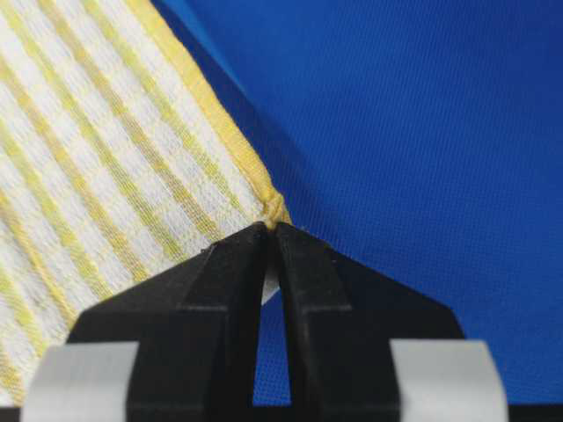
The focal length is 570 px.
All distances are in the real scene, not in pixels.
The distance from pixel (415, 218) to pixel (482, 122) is 4 centimetres.
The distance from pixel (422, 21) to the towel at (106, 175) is 12 centimetres.
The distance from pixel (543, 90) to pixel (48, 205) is 17 centimetres.
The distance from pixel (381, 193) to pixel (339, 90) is 4 centimetres.
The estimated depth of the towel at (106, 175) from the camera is 19 centimetres.
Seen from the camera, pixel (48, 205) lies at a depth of 19 centimetres.
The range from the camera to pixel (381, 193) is 19 centimetres.
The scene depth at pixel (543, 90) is 20 centimetres.
